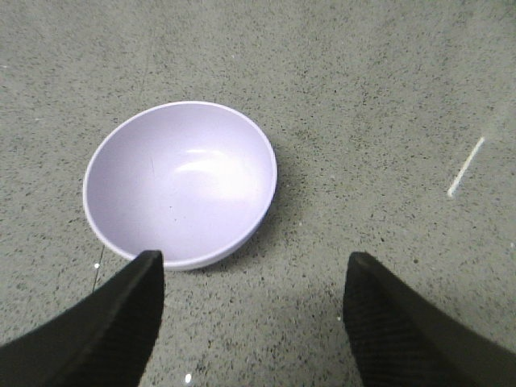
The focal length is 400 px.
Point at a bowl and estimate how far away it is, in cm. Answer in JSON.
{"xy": [180, 181], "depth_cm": 32.7}
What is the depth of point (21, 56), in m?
0.442
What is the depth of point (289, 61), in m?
0.419
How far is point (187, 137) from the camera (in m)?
0.326
